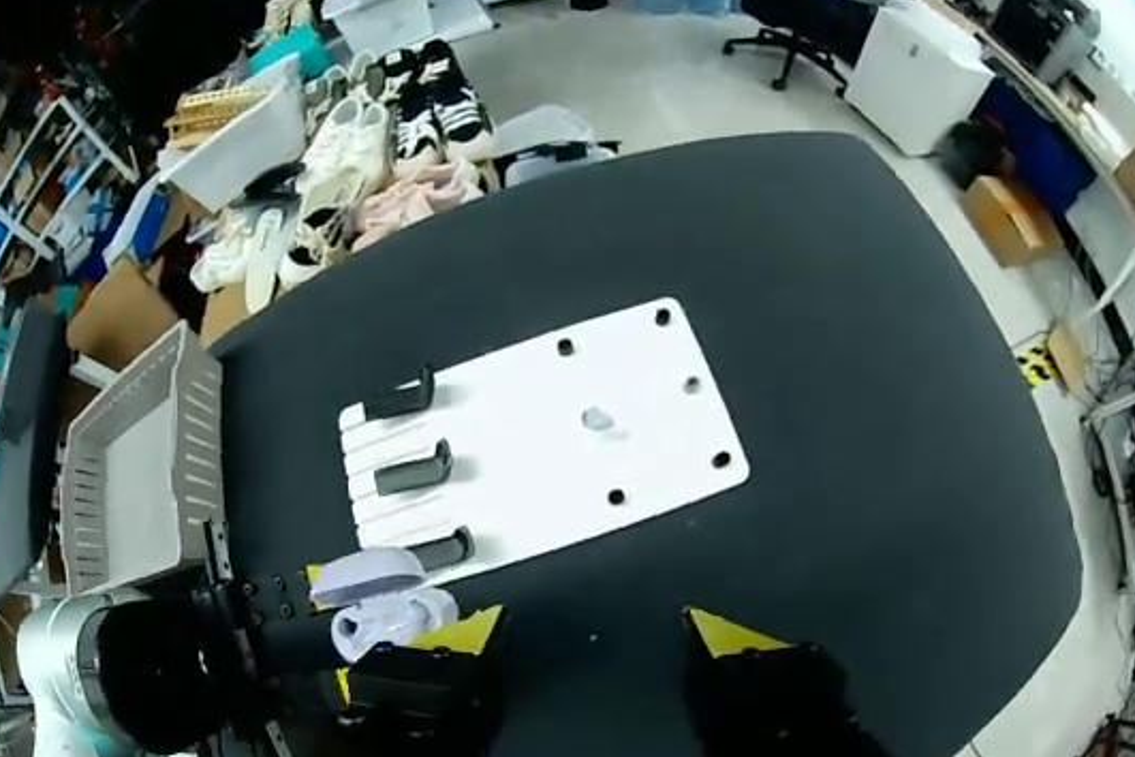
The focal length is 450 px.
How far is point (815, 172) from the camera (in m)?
0.40
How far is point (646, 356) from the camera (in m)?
0.34
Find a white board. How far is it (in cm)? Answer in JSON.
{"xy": [576, 445], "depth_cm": 32.7}
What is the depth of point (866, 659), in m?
0.29
